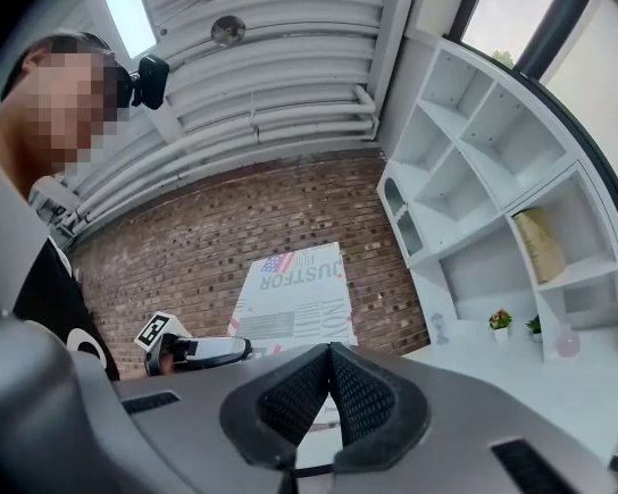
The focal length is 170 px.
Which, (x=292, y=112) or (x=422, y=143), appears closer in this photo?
(x=422, y=143)

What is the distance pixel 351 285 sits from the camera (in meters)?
1.091

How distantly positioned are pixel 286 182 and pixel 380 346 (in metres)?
1.440

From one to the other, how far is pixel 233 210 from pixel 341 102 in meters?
1.406

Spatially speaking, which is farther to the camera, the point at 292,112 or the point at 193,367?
the point at 292,112

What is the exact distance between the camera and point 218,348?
17.5 cm

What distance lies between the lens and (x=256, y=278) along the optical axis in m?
0.288

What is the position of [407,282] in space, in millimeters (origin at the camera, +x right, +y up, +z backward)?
(687, -244, -1068)

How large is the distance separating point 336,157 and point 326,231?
802 mm

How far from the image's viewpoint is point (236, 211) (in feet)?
4.438

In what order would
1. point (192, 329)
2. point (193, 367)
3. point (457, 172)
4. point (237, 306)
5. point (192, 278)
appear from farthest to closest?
point (192, 278) → point (192, 329) → point (457, 172) → point (237, 306) → point (193, 367)

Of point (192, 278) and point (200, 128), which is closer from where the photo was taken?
point (192, 278)

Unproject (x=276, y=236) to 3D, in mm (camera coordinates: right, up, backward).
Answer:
(-236, 75, -1249)

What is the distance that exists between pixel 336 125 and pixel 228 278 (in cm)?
147.2

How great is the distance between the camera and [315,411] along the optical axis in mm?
79

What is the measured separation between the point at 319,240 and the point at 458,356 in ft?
3.874

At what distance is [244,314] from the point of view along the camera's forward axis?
0.234m

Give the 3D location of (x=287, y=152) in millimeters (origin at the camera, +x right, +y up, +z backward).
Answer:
(-212, 895, -1543)

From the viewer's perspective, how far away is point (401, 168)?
92.1 centimetres

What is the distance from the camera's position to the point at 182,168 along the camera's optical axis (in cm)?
138.5

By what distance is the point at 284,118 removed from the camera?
1.165 m

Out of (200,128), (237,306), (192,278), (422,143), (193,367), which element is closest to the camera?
(193,367)

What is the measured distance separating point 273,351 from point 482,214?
1011 millimetres
